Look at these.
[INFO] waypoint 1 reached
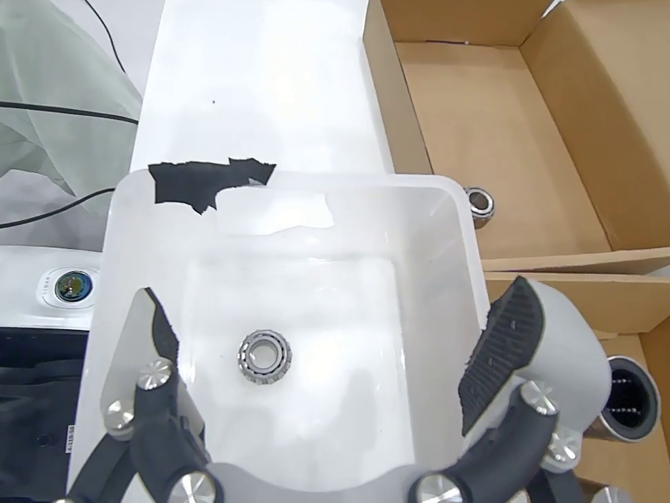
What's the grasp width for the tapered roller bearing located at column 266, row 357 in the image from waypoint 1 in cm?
~3.7cm

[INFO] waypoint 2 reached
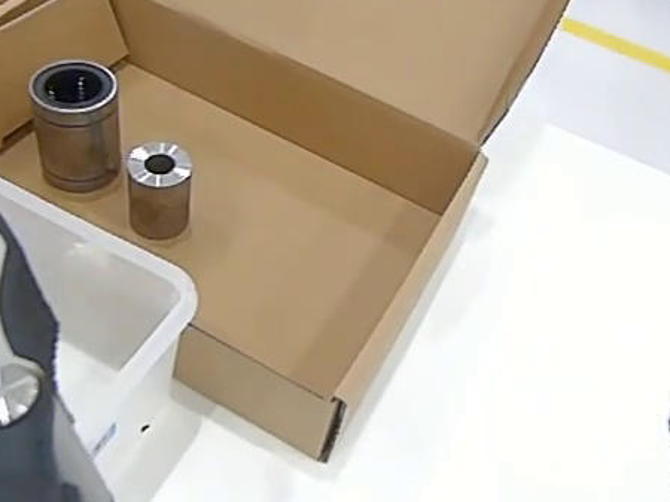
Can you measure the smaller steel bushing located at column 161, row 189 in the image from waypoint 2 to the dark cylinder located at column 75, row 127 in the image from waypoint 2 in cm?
~6.5cm

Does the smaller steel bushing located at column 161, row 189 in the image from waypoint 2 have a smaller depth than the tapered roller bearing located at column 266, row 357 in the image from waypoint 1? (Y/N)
N

